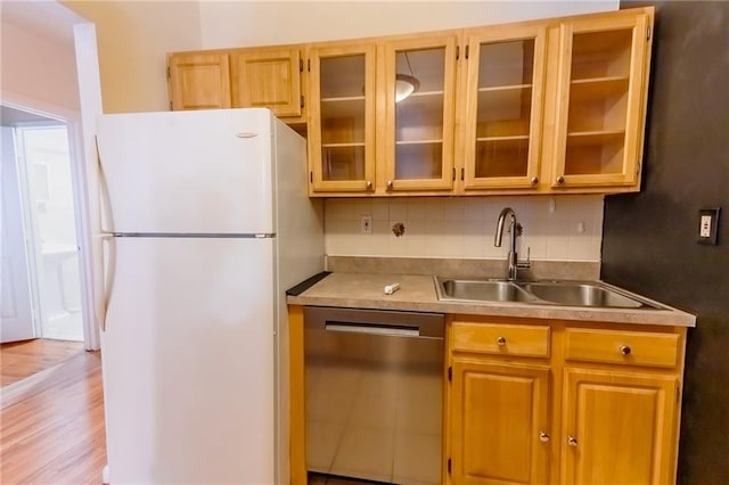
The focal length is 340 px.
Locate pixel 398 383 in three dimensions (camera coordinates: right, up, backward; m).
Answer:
(0.15, -0.61, -1.46)

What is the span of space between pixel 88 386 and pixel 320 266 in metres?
2.07

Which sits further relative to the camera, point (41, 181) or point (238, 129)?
point (41, 181)

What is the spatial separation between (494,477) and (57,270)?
4.60 metres

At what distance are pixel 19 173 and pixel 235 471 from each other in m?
3.68

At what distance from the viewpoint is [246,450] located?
1.38 m

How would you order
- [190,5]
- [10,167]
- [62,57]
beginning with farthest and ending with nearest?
[10,167] → [62,57] → [190,5]

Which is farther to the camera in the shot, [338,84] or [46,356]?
[46,356]

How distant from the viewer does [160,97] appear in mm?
1801

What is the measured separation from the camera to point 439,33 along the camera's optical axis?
1592 mm

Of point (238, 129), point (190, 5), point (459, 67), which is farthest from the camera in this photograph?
point (190, 5)

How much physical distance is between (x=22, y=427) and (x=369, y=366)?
2219 mm

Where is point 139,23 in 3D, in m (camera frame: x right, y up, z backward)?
(-1.13, 1.10, -1.68)

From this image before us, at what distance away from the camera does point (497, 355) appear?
138cm

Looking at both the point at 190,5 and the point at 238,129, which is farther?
the point at 190,5

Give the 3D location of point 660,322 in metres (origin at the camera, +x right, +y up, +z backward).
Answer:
(1.08, -0.29, -1.23)

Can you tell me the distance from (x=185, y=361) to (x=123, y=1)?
5.57ft

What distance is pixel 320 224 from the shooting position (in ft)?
6.66

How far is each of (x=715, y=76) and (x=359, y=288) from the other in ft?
5.04

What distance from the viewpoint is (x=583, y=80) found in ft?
5.05

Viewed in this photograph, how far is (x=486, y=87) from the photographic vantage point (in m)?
1.62

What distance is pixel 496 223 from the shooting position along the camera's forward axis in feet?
6.35

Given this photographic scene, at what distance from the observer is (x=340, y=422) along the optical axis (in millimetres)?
1536
